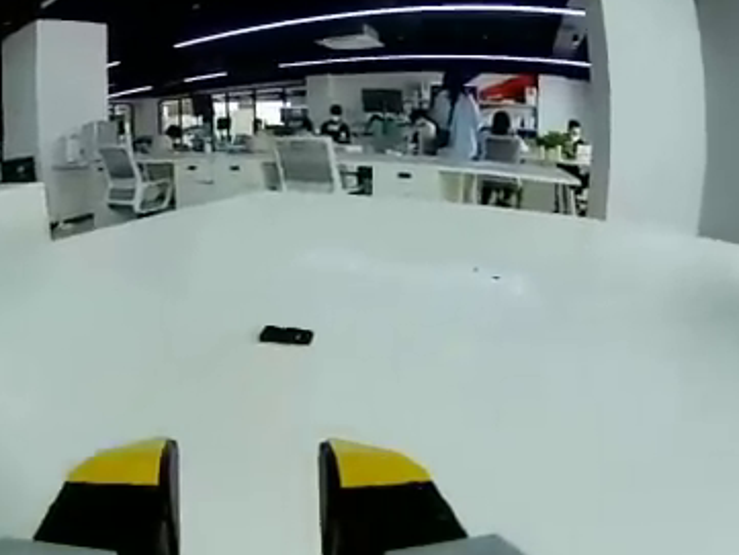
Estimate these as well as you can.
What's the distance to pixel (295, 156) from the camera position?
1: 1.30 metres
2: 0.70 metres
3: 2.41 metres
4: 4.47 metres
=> 3
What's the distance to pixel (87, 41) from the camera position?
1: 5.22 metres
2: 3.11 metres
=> 2
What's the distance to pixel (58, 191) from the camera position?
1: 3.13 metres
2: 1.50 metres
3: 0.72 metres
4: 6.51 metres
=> 1
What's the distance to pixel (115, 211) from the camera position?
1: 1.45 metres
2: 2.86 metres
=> 2
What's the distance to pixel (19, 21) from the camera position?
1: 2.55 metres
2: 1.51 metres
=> 1
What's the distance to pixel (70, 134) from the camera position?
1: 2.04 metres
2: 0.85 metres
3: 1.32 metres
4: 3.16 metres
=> 4
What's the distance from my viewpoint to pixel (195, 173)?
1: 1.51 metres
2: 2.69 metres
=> 2
